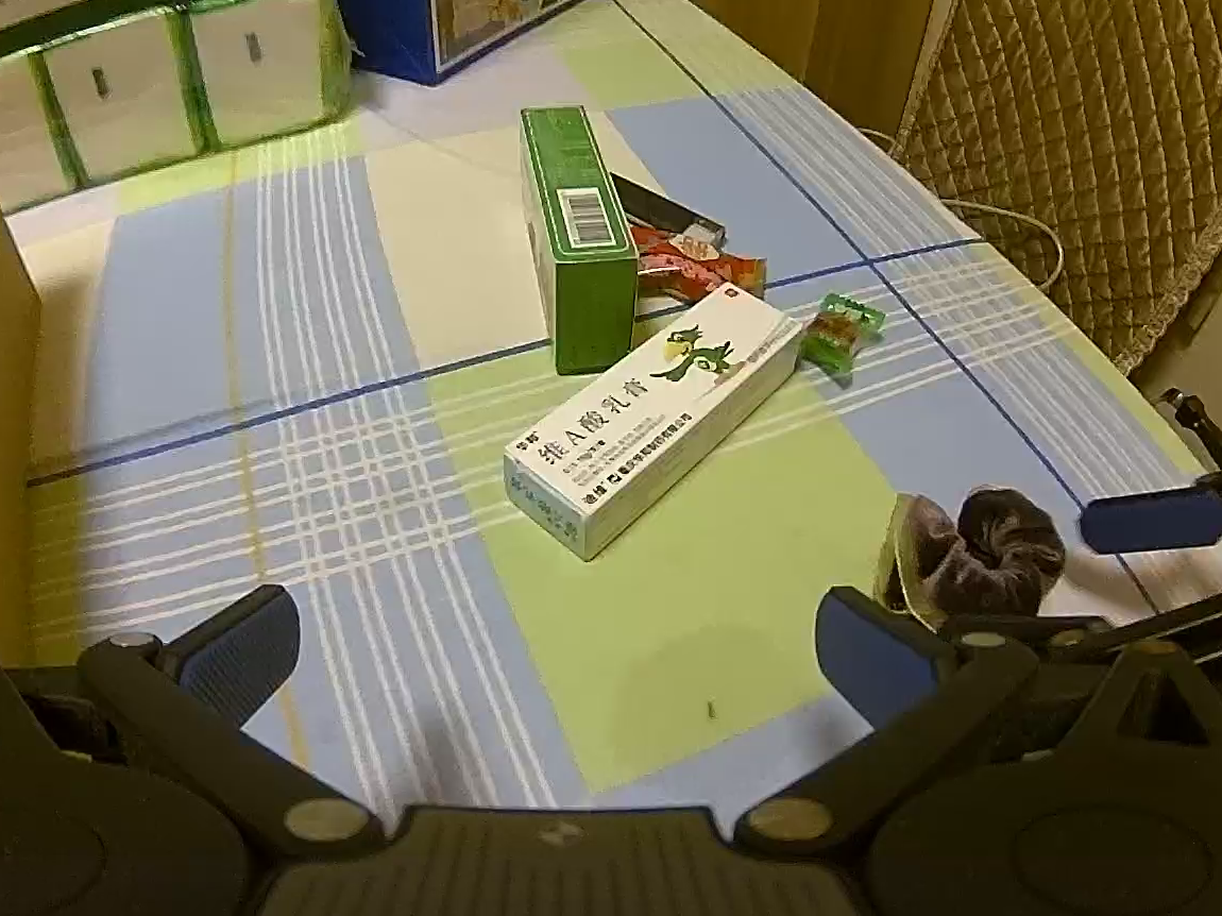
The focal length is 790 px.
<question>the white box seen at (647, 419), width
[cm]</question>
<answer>About 4.5 cm, judging by the image.</answer>
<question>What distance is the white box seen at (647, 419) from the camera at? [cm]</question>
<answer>Looks like 26.5 cm.</answer>
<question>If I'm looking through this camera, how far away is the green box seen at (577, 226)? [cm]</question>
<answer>That's 28.6 cm.</answer>
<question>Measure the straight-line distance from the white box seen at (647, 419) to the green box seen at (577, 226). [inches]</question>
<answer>approx 3.0 in</answer>
